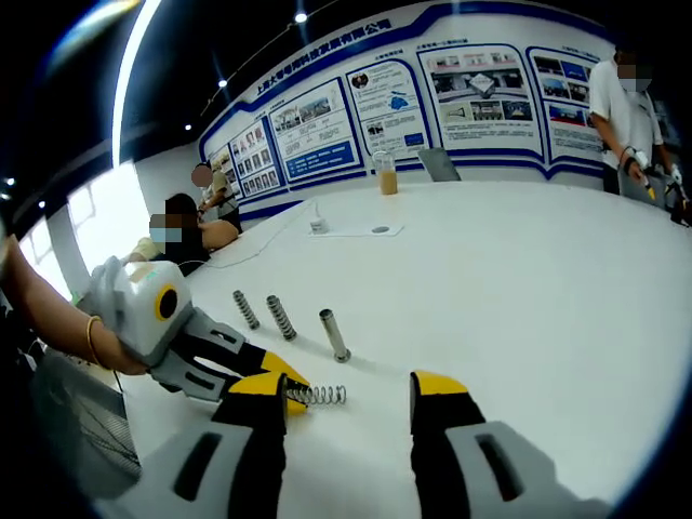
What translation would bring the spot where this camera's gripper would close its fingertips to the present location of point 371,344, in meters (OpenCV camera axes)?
(0.017, 0.016, 0.094)

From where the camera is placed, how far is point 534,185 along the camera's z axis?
2.052 feet

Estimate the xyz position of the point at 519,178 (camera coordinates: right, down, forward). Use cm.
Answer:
(150.8, -78.7, 149.7)

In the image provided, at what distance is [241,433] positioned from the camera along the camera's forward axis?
0.158ft

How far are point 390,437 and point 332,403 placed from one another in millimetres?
58

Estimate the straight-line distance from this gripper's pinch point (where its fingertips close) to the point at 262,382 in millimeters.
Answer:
61

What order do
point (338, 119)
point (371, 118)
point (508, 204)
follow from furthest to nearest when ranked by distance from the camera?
point (338, 119), point (371, 118), point (508, 204)

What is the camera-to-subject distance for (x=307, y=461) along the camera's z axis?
0.120 meters

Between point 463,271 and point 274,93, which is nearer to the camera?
point 463,271

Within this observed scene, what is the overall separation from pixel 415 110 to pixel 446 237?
6.279 feet

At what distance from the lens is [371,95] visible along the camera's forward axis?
1760mm

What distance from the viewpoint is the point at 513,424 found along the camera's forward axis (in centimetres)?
10.1

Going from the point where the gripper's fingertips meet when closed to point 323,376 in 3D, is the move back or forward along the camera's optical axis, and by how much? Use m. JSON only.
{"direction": "forward", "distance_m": 0.070}

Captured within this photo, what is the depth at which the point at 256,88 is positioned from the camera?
2255 mm

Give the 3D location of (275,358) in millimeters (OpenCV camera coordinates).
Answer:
(-65, 80, 181)

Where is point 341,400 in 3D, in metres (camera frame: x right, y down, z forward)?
(-0.007, 0.111, 0.166)

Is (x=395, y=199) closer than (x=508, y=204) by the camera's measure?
No

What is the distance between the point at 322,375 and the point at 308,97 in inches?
110.76

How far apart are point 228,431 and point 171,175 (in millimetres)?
5259

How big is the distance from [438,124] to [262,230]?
178.8 cm

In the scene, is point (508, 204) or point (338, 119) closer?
point (508, 204)

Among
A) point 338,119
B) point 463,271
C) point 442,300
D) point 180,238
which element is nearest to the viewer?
point 442,300

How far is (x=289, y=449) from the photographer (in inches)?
5.17

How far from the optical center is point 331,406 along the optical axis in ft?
0.541

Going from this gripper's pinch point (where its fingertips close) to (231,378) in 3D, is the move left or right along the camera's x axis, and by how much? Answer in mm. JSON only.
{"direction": "left", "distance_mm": 99}

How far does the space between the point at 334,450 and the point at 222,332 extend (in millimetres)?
138

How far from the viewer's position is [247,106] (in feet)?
8.217
